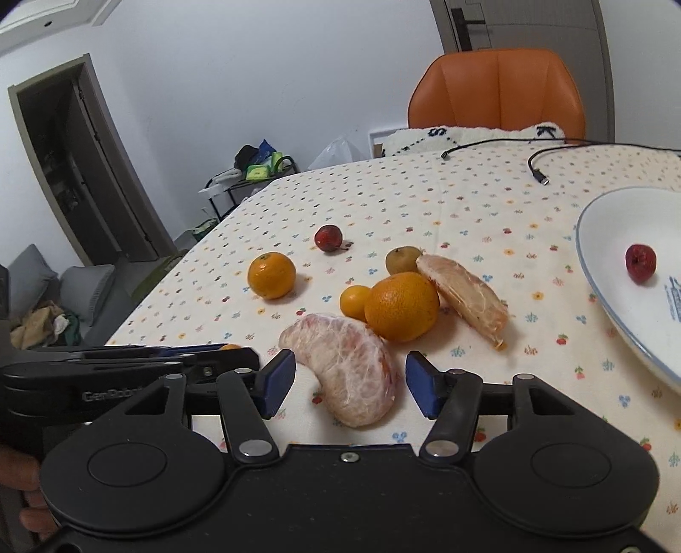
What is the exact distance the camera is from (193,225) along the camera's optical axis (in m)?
2.537

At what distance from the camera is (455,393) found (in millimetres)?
82

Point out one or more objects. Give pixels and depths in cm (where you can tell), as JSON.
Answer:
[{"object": "plate", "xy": [605, 272], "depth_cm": 14.9}, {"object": "small orange", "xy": [231, 347]}]

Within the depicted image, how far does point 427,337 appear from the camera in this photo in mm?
184

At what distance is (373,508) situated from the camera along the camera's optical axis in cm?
4.2

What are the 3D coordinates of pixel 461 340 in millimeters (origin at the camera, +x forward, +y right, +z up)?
(175, 64, -35)

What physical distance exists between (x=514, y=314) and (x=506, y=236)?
0.088 m

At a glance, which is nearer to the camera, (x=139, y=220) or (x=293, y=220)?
(x=293, y=220)

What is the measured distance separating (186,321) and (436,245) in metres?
0.236

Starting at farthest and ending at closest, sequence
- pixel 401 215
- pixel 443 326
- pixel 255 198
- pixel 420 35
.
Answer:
1. pixel 420 35
2. pixel 255 198
3. pixel 401 215
4. pixel 443 326

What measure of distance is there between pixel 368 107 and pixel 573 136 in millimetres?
1265

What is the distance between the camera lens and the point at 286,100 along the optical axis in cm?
163.0

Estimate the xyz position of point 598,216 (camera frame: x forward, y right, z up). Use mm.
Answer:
(170, 174, 46)

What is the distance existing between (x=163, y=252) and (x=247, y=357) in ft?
9.522

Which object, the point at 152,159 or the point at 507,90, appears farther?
the point at 152,159

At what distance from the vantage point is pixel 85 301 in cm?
111.5

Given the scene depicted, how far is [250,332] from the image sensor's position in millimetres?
235

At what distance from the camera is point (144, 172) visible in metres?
2.171
